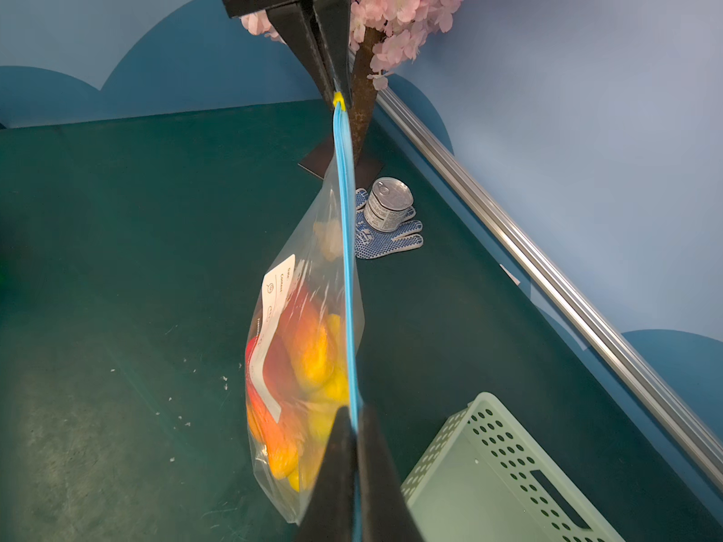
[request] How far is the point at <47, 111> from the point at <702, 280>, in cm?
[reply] Approximately 104.5 centimetres.
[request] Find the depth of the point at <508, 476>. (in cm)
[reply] Approximately 39.8 centimetres.
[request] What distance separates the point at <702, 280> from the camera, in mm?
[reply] Approximately 408 millimetres.
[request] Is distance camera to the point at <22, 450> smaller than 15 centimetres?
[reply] No.
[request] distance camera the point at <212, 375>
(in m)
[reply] Approximately 0.375 metres.
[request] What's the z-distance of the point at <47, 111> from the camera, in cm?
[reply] Approximately 50.9 centimetres.
